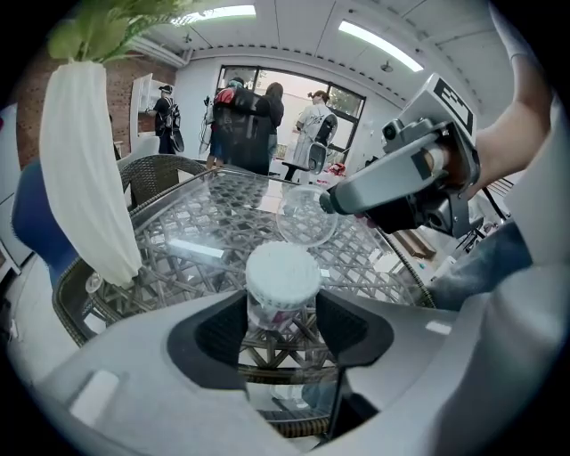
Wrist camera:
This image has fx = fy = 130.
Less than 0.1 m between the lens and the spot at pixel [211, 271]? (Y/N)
N
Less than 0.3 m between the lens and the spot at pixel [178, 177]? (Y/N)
N
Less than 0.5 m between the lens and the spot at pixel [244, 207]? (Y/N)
Y
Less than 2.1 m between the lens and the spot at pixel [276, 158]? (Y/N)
N
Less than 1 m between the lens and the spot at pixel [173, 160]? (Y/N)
Y
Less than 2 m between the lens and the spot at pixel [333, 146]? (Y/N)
N
